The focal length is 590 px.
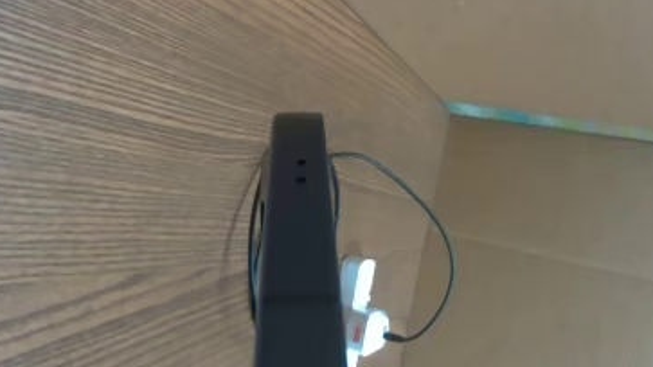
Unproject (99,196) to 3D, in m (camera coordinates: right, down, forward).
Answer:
(-0.127, 0.008, 0.323)

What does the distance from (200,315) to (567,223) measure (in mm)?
731

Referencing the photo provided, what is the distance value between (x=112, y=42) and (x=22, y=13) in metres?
0.057

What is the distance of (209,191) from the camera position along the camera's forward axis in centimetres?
42.0

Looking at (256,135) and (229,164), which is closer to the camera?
(229,164)

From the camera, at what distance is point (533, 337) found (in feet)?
3.210

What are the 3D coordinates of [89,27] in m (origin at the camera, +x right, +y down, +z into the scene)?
(-0.122, -0.079, 0.297)

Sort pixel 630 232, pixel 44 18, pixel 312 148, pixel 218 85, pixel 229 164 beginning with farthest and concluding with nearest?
pixel 630 232 → pixel 229 164 → pixel 218 85 → pixel 44 18 → pixel 312 148

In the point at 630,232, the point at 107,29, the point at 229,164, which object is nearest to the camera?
the point at 107,29

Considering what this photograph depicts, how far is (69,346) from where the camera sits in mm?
319

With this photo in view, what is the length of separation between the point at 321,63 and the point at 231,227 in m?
0.187

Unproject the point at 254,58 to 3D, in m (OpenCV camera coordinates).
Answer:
(-0.055, -0.094, 0.444)

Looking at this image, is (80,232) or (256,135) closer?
(80,232)

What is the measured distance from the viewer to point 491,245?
101.8 cm

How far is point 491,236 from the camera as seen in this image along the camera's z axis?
1019 mm

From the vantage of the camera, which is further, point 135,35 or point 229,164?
point 229,164

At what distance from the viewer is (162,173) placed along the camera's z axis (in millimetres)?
368

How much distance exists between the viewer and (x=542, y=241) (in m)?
0.987

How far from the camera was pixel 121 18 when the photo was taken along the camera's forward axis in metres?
0.316

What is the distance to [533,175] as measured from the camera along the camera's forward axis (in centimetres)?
100.2

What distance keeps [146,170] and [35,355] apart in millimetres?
121

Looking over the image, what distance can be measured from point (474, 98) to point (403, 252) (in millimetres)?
261

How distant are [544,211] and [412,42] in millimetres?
471
